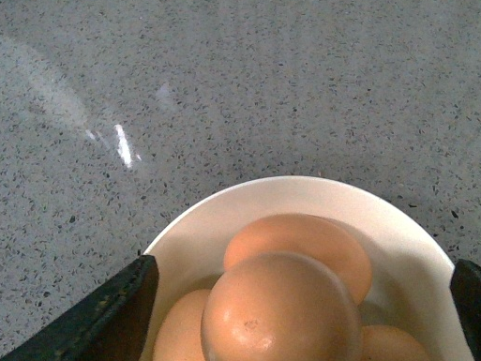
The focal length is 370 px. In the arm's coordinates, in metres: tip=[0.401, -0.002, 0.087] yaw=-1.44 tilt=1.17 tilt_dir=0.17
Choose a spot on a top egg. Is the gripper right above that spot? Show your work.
Top egg: at (279, 332)
Spot straight below the gripper: (298, 269)
Error right in the picture ≈ -0.005 m
Error up in the picture ≈ -0.020 m
Picture right, in the arm's axes = (cos(yaw), sin(yaw)) = (cos(-1.44), sin(-1.44)) = (0.130, -0.991)
Picture up, in the arm's axes = (-sin(yaw), cos(yaw)) = (0.991, 0.130)
Move = error right × picture right + error up × picture up = -0.005 × (0.130, -0.991) + (-0.020) × (0.991, 0.130) = (-0.020, 0.002) m
Goal = tip + move = (0.401, -0.002) + (-0.020, 0.002) = (0.381, 0.000) m
Distance to move = √((-0.020)² + 0.002²) = 0.02010 m
Lined up (within 0.02 m)? 0.02010 ≥ 0.02, so no
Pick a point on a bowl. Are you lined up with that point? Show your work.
Bowl: at (401, 254)
Spot straight below the gripper: (298, 269)
Error right in the picture ≈ 0.037 m
Error up in the picture ≈ 0.018 m
Picture right, in the arm's axes = (cos(yaw), sin(yaw)) = (cos(-1.44), sin(-1.44)) = (0.130, -0.991)
Picture up, in the arm's axes = (-sin(yaw), cos(yaw)) = (0.991, 0.130)
Move = error right × picture right + error up × picture up = 0.037 × (0.130, -0.991) + 0.018 × (0.991, 0.130) = (0.023, -0.034) m
Goal = tip + move = (0.401, -0.002) + (0.023, -0.034) = (0.424, -0.036) m
Distance to move = √(0.023² + (-0.034)²) = 0.041 m
Lined up (within 0.02 m)? 0.041 ≥ 0.02, so no
